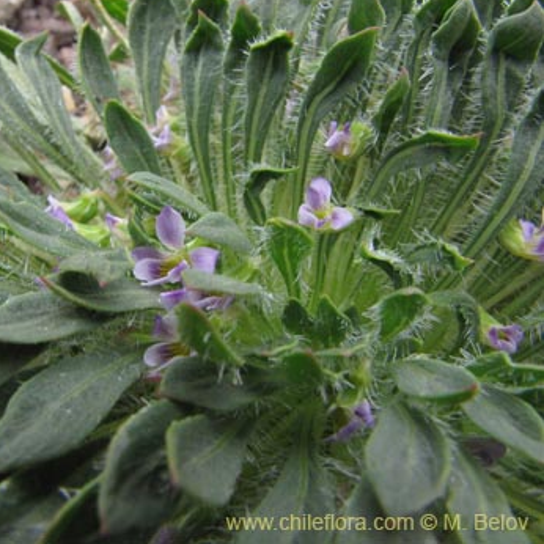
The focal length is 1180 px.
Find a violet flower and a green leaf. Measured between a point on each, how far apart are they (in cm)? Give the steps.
Violet flower: pixel (175, 255), depth ≈ 14.8 cm
Green leaf: pixel (202, 96), depth ≈ 16.4 cm
Gap across the image ≈ 2.2 cm
Depth gap = 16.4 - 14.8 = 1.6 cm
Total distance = √(gap across the image² + depth gap²) = √(2.2² + 1.6²) = 2.7 cm
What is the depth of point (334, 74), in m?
0.152
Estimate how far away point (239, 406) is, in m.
0.137
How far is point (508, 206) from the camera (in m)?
0.155
